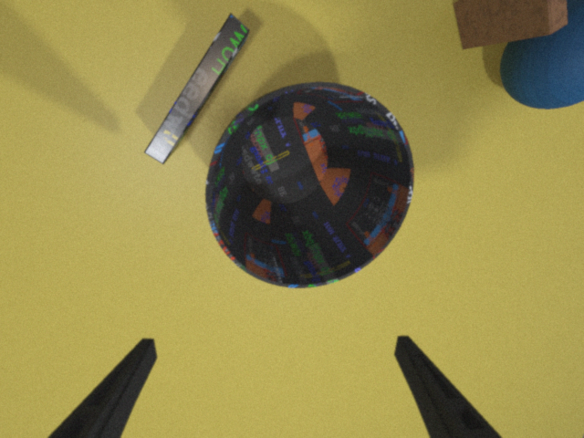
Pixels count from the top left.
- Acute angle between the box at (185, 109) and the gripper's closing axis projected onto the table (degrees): 53
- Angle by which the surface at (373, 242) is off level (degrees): 89
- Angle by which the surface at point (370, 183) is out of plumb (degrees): 9
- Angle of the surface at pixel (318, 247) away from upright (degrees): 7
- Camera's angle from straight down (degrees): 26
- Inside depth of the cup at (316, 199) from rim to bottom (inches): 3
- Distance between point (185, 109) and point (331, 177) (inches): 4
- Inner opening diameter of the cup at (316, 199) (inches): 3
